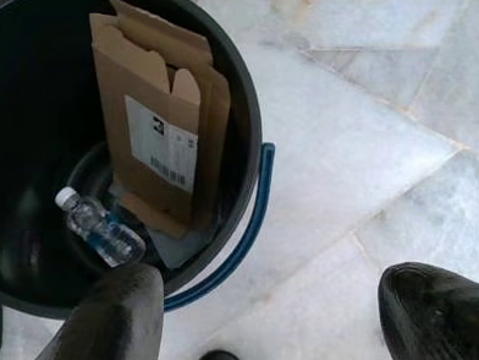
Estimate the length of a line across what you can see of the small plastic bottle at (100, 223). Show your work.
Actual size ≈ 4.8 cm
Opposite edges: (86, 240), (110, 213)
Size in the image = √((110 − 86)² + (240 − 213)²) = 36 px
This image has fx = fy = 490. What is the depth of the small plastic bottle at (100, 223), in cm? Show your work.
Depth = focal length × actual size ÷ size in the image = 490 × 4.8 ÷ 36 = 65.3 cm
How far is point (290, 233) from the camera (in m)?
0.666
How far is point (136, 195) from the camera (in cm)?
66.1
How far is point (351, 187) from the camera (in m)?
0.669
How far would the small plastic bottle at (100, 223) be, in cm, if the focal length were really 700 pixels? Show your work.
Depth = focal length × actual size ÷ size in the image = 700 × 4.8 ÷ 36 = 93.3 cm
